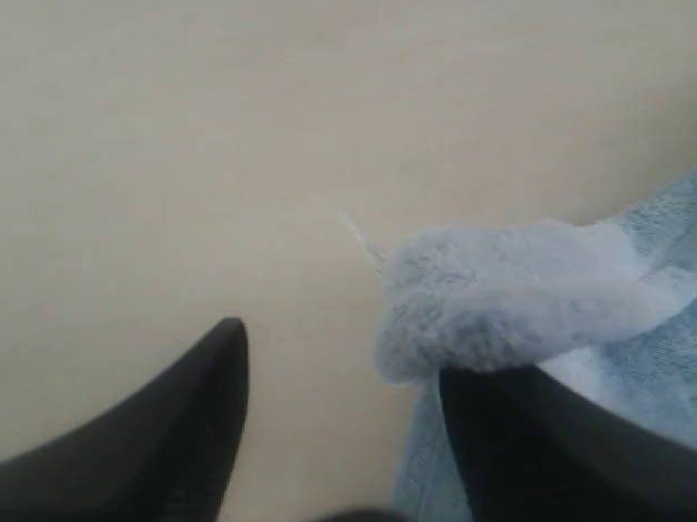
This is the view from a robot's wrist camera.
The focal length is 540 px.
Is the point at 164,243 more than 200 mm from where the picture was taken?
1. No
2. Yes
2
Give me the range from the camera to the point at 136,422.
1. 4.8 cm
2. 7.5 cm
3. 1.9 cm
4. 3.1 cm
2
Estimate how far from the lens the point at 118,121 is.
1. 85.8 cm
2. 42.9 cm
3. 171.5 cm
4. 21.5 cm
2
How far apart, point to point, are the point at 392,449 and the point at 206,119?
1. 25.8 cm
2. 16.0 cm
1
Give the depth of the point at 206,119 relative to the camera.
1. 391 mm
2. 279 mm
1
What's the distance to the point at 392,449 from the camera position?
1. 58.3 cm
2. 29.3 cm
2
